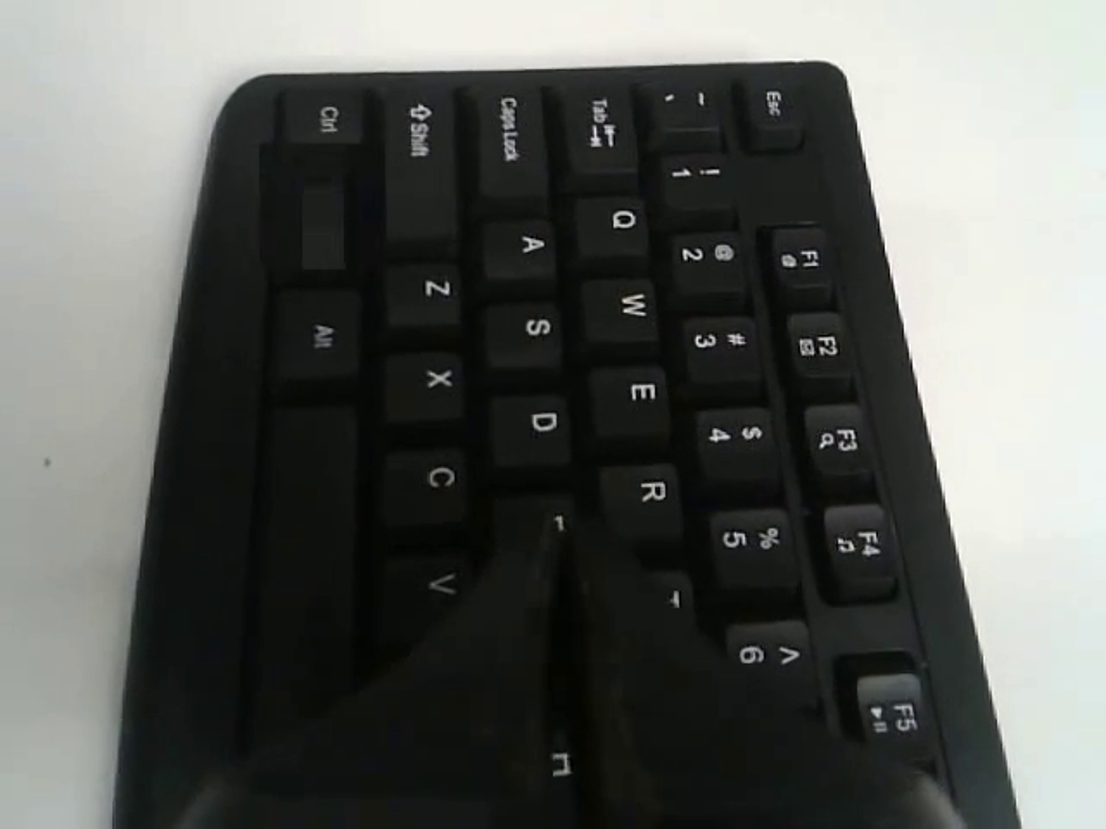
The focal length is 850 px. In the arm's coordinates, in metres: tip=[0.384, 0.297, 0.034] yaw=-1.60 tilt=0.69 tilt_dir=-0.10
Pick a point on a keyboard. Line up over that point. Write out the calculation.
Keyboard: at (348, 432)
Where the gripper would land: (549, 626)
Error right in the picture: about -0.037 m
Error up in the picture: about 0.034 m
Picture right, in the arm's axes = (cos(yaw), sin(yaw)) = (cos(-1.60), sin(-1.60)) = (-0.029, -1.000)
Picture up, in the arm's axes = (-sin(yaw), cos(yaw)) = (1.000, -0.029)
Move = error right * picture right + error up * picture up = -0.037 * (-0.029, -1.000) + 0.034 * (1.000, -0.029) = (0.035, 0.036) m
Goal = tip + move = (0.384, 0.297) + (0.035, 0.036) = (0.419, 0.333) m
Length of the move = sqrt(0.035^2 + 0.036^2) = 0.050 m
Already lined up (within 0.02 m)? 0.050 >= 0.02, so no
